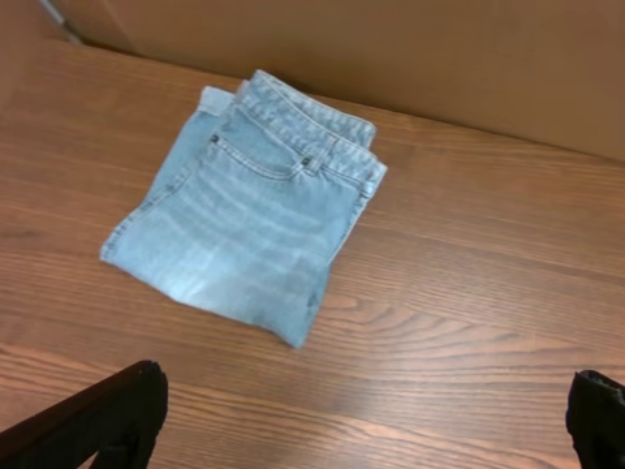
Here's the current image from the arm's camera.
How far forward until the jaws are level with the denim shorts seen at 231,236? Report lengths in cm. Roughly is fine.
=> Estimated 34 cm.
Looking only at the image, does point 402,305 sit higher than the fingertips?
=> Yes.
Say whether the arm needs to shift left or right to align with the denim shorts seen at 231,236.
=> left
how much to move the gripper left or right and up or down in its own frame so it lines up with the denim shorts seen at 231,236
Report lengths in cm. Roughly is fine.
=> The gripper should go 15 cm left and 13 cm down.
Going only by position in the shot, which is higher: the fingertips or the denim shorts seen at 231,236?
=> The denim shorts seen at 231,236 is higher in the shot.
